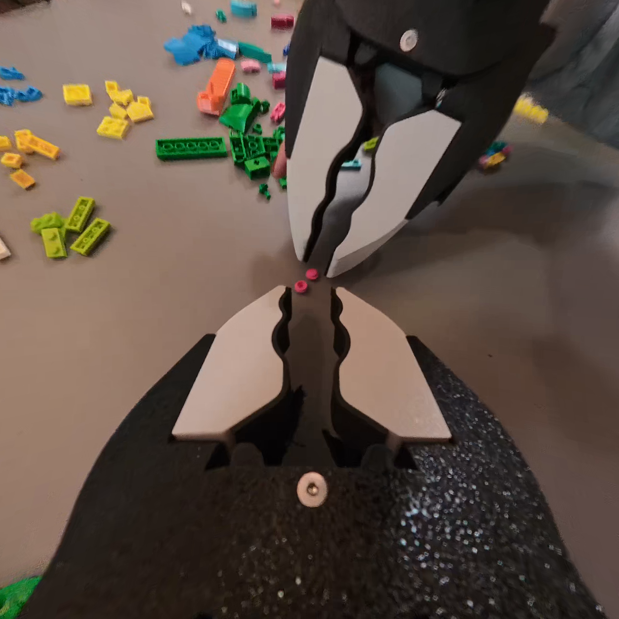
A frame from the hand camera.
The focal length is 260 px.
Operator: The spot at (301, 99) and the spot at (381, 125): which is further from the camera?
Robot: spot at (381, 125)
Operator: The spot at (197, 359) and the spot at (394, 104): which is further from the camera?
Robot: spot at (394, 104)
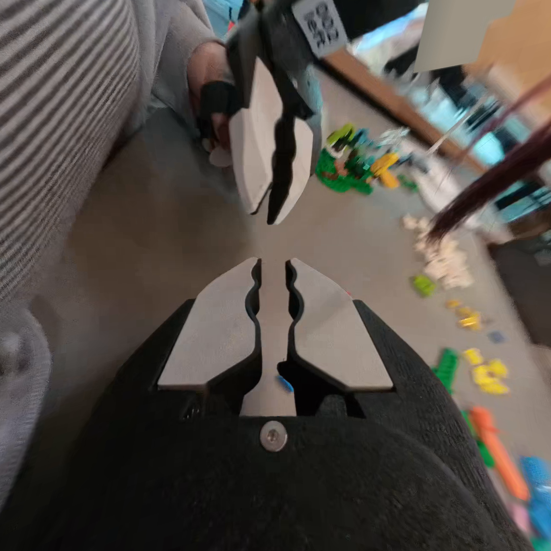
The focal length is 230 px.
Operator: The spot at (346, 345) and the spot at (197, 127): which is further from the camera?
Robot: spot at (197, 127)
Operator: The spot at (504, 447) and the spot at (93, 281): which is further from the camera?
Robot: spot at (504, 447)
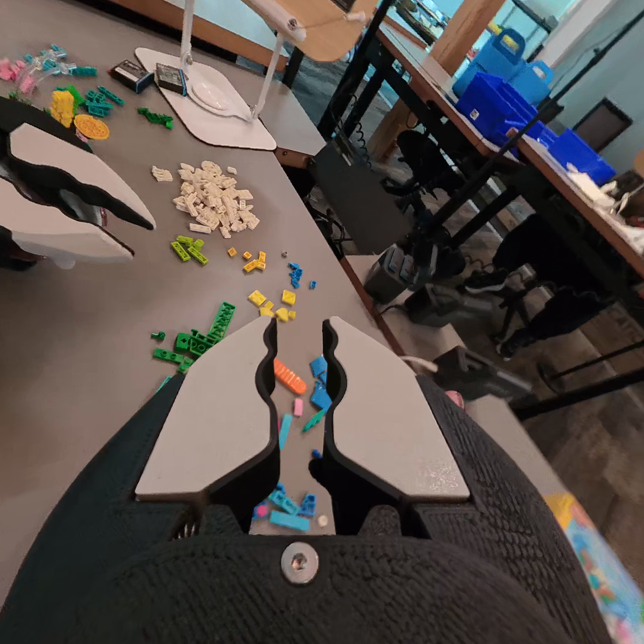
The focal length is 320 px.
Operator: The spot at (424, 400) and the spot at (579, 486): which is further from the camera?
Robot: spot at (579, 486)
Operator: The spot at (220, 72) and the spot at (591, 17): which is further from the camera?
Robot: spot at (591, 17)
